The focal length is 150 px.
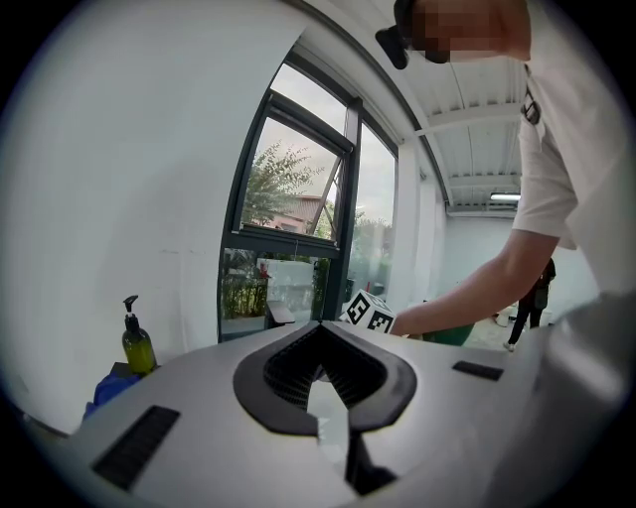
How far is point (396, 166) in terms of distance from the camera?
181.8 cm

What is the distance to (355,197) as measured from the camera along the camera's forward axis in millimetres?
1041

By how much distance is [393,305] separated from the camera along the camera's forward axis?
1.52 m

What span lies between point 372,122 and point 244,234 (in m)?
1.72

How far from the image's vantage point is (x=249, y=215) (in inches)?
28.72

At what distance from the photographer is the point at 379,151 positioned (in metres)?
1.53

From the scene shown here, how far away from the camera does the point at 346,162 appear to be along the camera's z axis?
1.05m

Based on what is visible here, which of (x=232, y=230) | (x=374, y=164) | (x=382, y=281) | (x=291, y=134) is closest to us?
(x=232, y=230)

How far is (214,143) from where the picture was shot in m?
0.32

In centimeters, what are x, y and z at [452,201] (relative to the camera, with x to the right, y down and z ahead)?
(344.9, -125.7, 302.2)

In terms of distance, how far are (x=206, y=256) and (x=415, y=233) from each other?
1.73m

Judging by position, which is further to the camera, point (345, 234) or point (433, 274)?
point (433, 274)

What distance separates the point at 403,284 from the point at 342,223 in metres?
1.00

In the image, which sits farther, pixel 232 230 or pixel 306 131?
pixel 306 131

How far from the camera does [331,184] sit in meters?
1.05

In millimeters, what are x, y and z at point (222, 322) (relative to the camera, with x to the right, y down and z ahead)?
(-581, 437, 753)

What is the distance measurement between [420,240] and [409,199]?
1.07 m

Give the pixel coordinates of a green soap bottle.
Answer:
(137,343)
